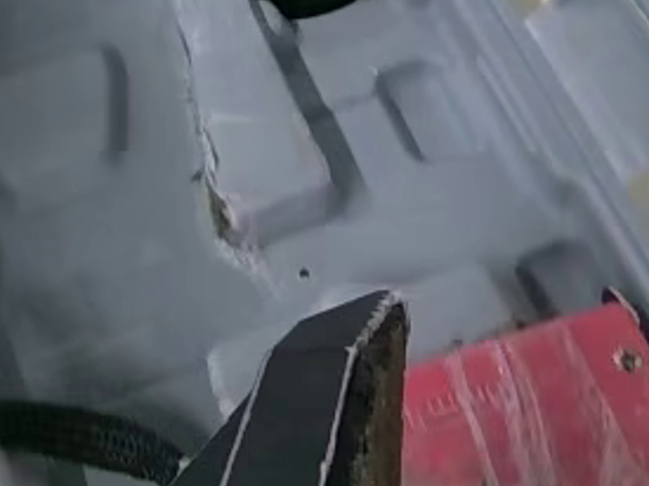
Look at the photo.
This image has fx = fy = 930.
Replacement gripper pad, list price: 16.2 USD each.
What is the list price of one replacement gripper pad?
16.2 USD
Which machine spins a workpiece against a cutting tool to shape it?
A lathe
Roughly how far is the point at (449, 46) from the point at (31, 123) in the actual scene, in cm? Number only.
7.8
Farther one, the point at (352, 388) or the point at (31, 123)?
point at (31, 123)
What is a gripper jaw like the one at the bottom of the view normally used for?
Grasping and holding objects
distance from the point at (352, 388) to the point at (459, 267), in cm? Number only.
7.9
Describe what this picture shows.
A close-up of a grey molded surface with recesses and a ragged edge, with a dark angular jaw and a scuffed, brightly colored piece in the foreground.
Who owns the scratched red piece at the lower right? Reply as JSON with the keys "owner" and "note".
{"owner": null, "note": "The photo can't show who owns it."}
